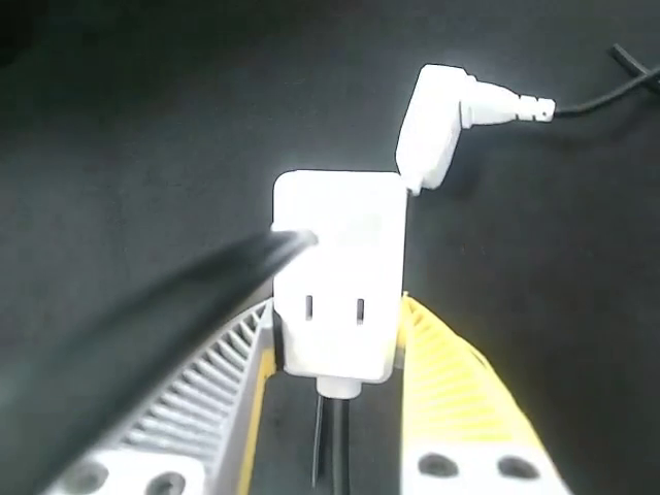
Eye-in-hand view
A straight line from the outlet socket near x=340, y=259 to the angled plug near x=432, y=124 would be 11.4 cm long.
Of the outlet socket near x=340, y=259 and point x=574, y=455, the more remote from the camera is point x=574, y=455.
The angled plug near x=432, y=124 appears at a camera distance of 20.7 cm.
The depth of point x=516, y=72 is 23.8 cm.
